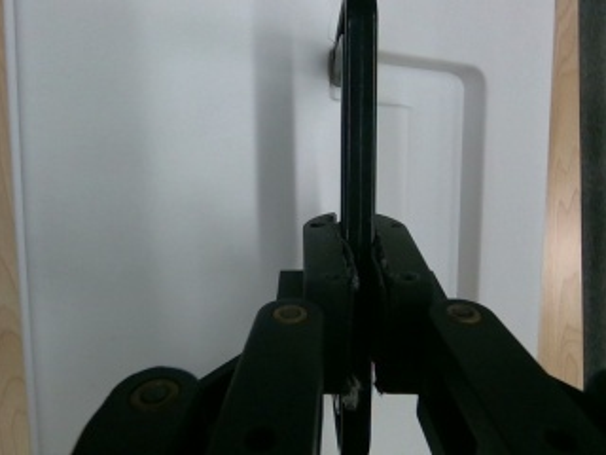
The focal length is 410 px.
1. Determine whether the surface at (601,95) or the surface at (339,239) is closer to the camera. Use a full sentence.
Of the surface at (339,239) and the surface at (601,95), the one nearer the lens is the surface at (339,239).
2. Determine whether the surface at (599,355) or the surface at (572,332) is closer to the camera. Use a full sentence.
Of the surface at (572,332) and the surface at (599,355), the one nearer the lens is the surface at (572,332).
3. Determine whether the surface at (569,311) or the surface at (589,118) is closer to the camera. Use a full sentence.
Of the surface at (589,118) and the surface at (569,311), the one nearer the lens is the surface at (569,311).
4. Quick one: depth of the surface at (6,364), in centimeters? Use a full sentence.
The surface at (6,364) has a depth from the camera of 25.4 cm.
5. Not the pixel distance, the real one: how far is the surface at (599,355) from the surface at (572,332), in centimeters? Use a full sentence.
A string stretched from the surface at (599,355) to the surface at (572,332) would measure 115.8 cm.
